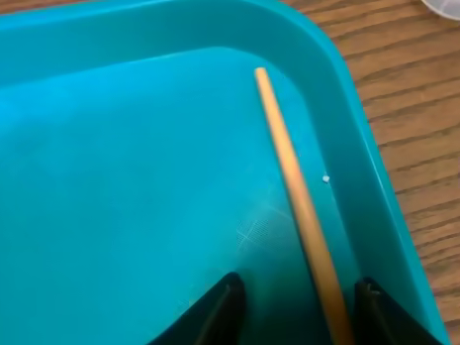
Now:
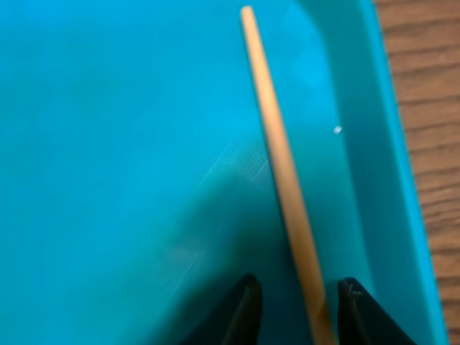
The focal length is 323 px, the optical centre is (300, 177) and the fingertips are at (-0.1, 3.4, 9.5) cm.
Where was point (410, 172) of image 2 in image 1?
[400, 214]
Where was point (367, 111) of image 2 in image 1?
[351, 157]
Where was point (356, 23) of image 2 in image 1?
[329, 77]
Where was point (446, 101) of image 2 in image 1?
[433, 136]
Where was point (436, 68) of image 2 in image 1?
[418, 107]
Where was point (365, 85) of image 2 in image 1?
[345, 134]
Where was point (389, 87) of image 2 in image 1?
[367, 132]
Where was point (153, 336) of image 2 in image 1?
out of view
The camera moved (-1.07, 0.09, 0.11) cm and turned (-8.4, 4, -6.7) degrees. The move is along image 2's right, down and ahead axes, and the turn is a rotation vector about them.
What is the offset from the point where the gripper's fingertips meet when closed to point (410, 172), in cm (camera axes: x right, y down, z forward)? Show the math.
In image 1: (400, 214)
Lens distortion: small
Without the rotation = (400, 214) rotated by (8.4, -4, 6.7) degrees = (373, 176)
Disparity in x = 373 − 410 = -37 px
Pixels from centre = 373 − 300 = 73 px
Depth = (focal length × move right − pixels from centre × move ahead) / disparity = (323 × (-1.07) − 73 × 0.11) / (-37) = (-345.61 − 8.03) / (-37) = -353.64 / (-37) = 9.6 cm
Right of the camera = (x − centre x) × depth / focal length = (410 − 300) × 9.6 / 323 = 3.3 cm
Down from the camera = (y − centre y) × depth / focal length = (172 − 177) × 9.6 / 323 = -0.1 cm
Offset = (right, down, depth) − fingertips = (3.3, -0.1, 9.6) − (-0.1, 3.4, 9.5) = (3.4, -3.5, 0.1) cm
Would closing now pinch that exact spot? no
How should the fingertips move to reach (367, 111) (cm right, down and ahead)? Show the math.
In image 1: (351, 157)
Lens distortion: small
Without the rotation = (351, 157) rotated by (8.4, -4, 6.7) degrees = (334, 114)
Disparity in x = 334 − 367 = -33 px
Pixels from centre = 334 − 300 = 34 px
Depth = (focal length × move right − pixels from centre × move ahead) / disparity = (323 × (-1.07) − 34 × 0.11) / (-33) = (-345.61 − 3.74) / (-33) = -349.35 / (-33) = 10.6 cm
Right of the camera = (x − centre x) × depth / focal length = (367 − 300) × 10.6 / 323 = 2.2 cm
Down from the camera = (y − centre y) × depth / focal length = (111 − 177) × 10.6 / 323 = -2.2 cm
Offset = (right, down, depth) − fingertips = (2.2, -2.2, 10.6) − (-0.1, 3.4, 9.5) = (2.3, -5.6, 1.1) cm
Would closing now pinch that exact spot? no
